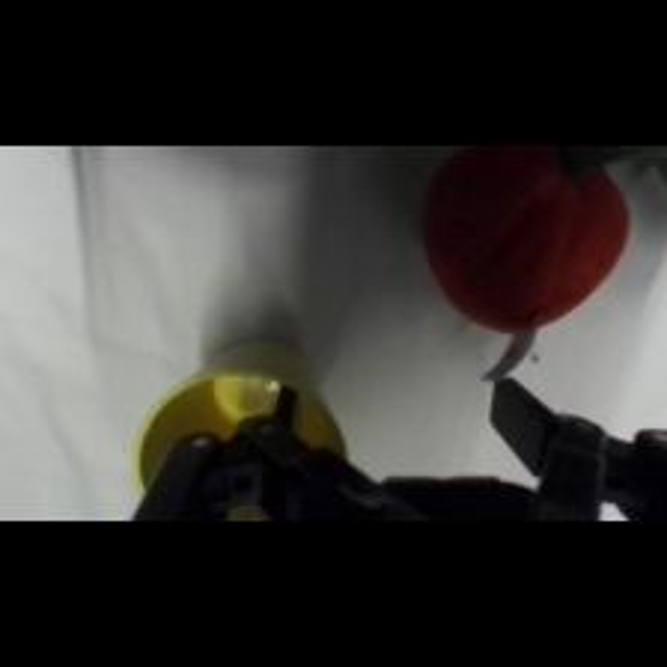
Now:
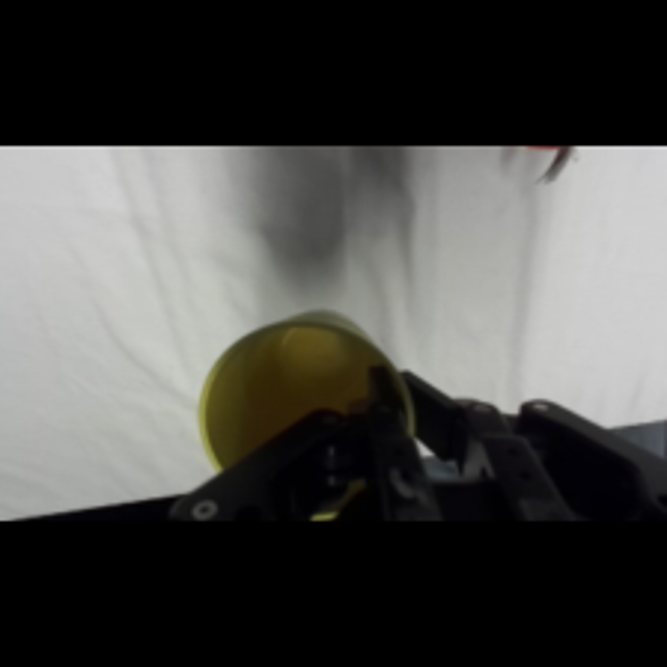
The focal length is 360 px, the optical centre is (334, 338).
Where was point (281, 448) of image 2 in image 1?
on the gripper
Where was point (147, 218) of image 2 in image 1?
out of view
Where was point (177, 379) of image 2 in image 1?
out of view
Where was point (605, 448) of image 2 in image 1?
on the gripper
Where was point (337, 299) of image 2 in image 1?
hidden
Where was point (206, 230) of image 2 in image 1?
[27, 329]
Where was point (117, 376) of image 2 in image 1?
out of view
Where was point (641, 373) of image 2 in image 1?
out of view
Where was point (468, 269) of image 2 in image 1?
[392, 444]
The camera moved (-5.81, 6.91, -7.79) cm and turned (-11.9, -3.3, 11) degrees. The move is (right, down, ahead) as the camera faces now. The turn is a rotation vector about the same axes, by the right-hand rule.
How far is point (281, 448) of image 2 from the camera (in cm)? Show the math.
In image 1: it moves with the camera, so can't triangulate
Estimated depth ~ 10.0 cm
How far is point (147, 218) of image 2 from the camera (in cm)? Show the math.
In image 1: out of view, so can't triangulate
Estimated depth ~ 27.5 cm
